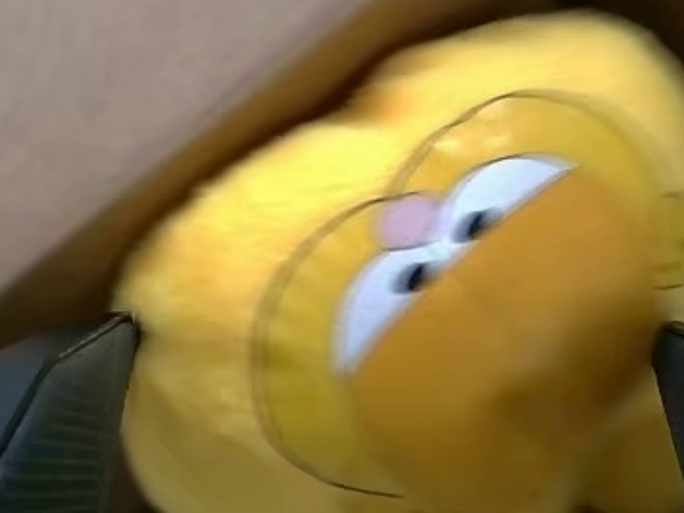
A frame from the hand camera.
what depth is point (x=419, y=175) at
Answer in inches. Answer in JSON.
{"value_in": 4}
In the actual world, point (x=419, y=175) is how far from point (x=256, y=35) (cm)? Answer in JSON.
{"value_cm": 3}
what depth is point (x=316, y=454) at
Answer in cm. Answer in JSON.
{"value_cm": 10}
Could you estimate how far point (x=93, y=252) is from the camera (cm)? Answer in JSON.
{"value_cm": 10}
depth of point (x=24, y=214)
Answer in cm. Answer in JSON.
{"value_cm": 10}
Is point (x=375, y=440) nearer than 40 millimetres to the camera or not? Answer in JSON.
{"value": false}
